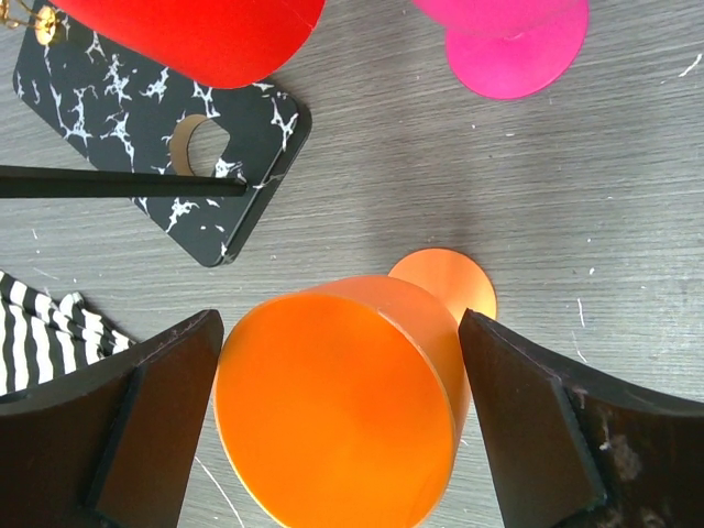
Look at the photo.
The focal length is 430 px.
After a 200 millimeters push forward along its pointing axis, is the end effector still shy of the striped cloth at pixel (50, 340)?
no

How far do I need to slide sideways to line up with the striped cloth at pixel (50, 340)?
28.6 centimeters to the left

